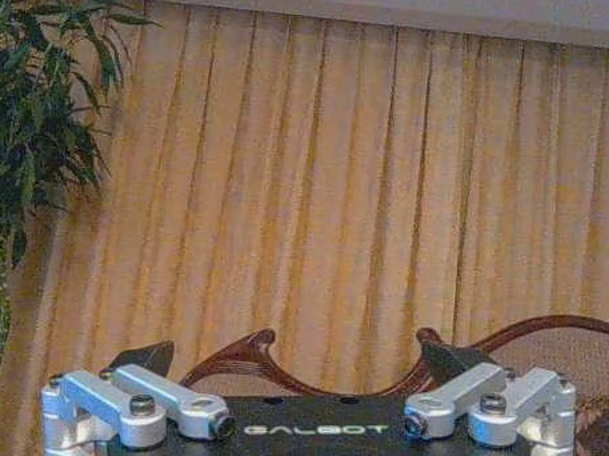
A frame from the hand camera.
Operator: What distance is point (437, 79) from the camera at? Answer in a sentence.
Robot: Point (437, 79) has a depth from the camera of 249 cm.
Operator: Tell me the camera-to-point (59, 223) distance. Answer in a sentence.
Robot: Looking through the camera, point (59, 223) is about 237 cm away.
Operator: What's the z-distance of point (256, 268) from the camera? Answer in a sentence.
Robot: The range from the camera to point (256, 268) is 237 cm.
